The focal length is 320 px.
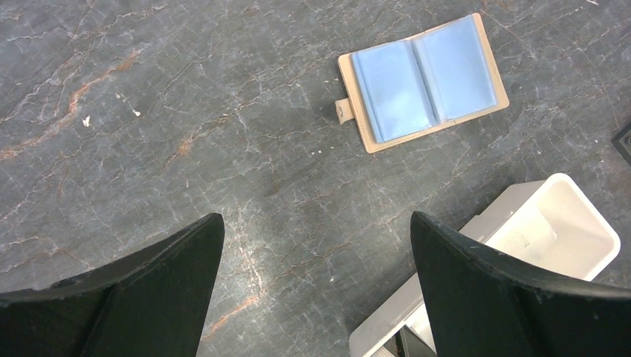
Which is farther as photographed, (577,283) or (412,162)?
(412,162)

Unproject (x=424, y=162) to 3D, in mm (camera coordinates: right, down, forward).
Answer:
(116, -18, 344)

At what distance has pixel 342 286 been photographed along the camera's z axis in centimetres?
33.4

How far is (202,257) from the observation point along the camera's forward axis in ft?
0.400

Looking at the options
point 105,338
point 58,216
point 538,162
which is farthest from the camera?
point 538,162

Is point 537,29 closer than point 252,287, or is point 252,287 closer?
point 252,287

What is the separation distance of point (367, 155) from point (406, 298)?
0.479 feet

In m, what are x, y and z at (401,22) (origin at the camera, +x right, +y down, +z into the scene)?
(0.092, -0.167, 0.345)

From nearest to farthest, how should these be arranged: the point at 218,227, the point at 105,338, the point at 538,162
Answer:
1. the point at 105,338
2. the point at 218,227
3. the point at 538,162

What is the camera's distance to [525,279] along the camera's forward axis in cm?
7.3

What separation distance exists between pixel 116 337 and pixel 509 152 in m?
0.387

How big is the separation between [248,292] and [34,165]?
240 mm

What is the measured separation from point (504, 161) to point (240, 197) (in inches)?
11.28

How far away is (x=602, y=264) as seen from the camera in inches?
11.52

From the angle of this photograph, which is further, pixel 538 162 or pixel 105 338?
pixel 538 162

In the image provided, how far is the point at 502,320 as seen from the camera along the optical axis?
7.4 centimetres

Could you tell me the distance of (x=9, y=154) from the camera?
1.018ft

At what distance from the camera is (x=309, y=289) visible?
13.03 inches

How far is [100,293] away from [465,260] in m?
0.091

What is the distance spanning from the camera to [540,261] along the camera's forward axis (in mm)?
345

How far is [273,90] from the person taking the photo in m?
0.332

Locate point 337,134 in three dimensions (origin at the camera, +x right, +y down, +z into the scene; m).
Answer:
(0.023, -0.046, 0.337)

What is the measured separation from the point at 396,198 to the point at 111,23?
0.336 metres
